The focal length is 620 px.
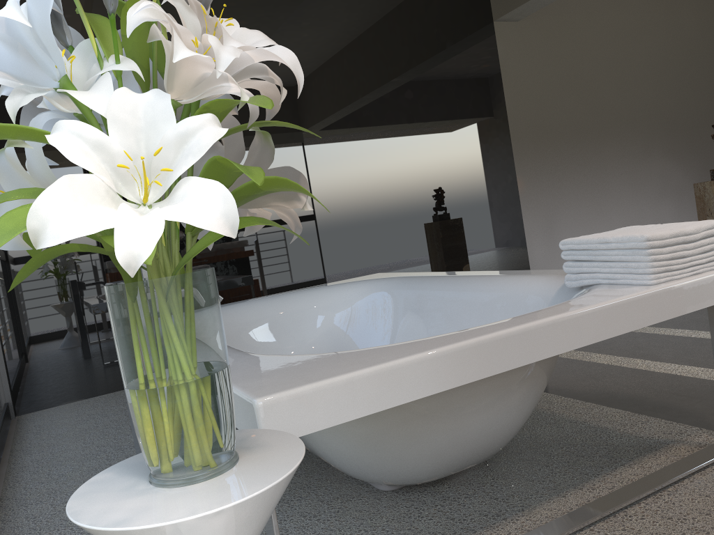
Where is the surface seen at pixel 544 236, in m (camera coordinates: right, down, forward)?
(1.66, -0.22, 5.46)

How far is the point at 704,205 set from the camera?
13.2 ft

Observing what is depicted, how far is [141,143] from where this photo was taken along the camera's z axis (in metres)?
0.67

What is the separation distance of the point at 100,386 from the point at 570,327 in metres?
3.26

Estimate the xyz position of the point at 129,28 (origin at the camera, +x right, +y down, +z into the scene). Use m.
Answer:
(-0.25, -0.26, 0.69)

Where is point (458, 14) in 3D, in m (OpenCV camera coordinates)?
(0.84, -2.04, 5.10)

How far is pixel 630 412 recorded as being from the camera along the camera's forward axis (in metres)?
2.09

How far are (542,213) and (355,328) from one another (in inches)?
122

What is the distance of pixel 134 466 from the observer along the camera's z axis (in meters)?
0.88

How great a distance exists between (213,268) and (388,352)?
0.53m

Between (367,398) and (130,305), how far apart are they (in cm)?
52

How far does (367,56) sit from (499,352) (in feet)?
12.7

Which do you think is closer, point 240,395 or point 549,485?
point 240,395

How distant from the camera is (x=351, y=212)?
4611 mm

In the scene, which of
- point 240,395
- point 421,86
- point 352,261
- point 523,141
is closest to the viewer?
point 240,395

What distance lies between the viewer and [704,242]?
63.0 inches

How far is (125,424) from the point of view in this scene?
301 cm

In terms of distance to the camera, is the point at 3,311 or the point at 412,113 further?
the point at 412,113

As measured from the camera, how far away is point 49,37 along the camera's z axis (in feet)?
2.20

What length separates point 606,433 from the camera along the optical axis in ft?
6.37

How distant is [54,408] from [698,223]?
3498mm

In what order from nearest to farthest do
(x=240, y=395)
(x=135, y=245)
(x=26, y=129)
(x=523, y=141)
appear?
1. (x=135, y=245)
2. (x=26, y=129)
3. (x=240, y=395)
4. (x=523, y=141)

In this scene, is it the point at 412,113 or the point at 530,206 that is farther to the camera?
the point at 530,206
